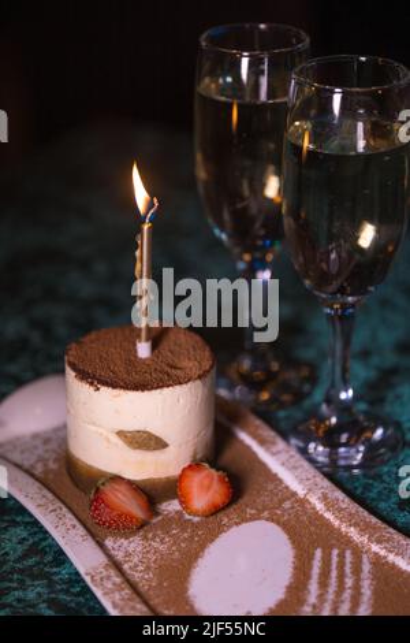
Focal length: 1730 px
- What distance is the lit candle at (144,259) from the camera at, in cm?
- 79.4 centimeters.
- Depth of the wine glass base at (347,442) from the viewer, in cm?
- 86.0 centimeters.
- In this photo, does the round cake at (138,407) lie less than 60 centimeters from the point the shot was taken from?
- No.
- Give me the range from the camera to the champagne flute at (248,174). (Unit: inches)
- 34.0 inches.
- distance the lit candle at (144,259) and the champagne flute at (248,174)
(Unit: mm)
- 96 millimeters.
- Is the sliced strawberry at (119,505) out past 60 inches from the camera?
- No.
